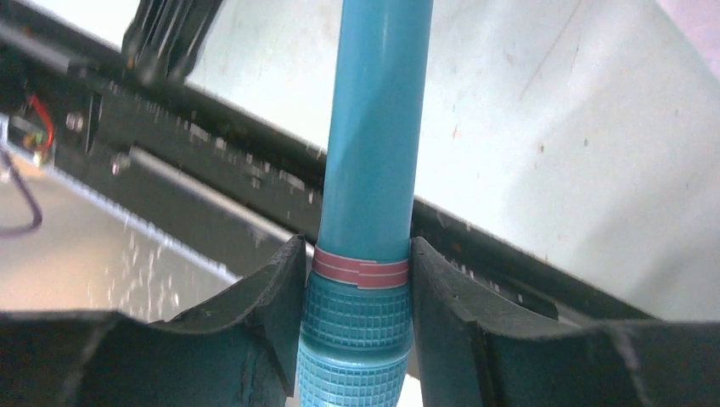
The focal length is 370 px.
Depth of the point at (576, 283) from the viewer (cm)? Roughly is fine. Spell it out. twenty-seven centimetres
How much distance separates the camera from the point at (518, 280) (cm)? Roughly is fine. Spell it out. twenty-eight centimetres
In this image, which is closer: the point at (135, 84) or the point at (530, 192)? the point at (530, 192)
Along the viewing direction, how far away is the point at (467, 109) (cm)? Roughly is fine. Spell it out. twenty-five centimetres
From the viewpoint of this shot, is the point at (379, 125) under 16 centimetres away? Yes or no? yes
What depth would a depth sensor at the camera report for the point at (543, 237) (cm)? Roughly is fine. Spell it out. twenty-six centimetres
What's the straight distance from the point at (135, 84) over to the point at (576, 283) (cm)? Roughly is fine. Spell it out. forty-one centimetres
